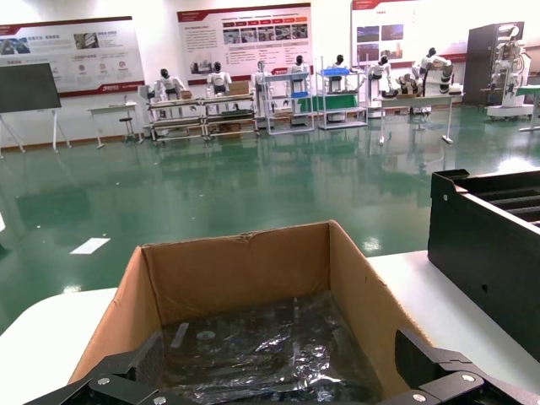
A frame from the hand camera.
Which of the spot at (175, 83) and the bags at (270, 346) is at the front, depth-wise? -> The bags at (270, 346).
Depth estimate for the spot at (359, 155), please. -> 4.45m.
Give me the range from the camera to the spot at (159, 229). -> 2.72m.
Estimate how far from the lens the spot at (158, 104) is. -> 6.10m.
Next, the distance between the spot at (186, 229) and the bags at (270, 346). -> 2.38m.
How far away does the spot at (186, 229) sit from the point where this was shot? -> 2.68m.
3m — is the spot at (224, 129) closer than that to the camera? -> No.
How far is the spot at (340, 59) from me, looking through this camera? -> 6.72m.
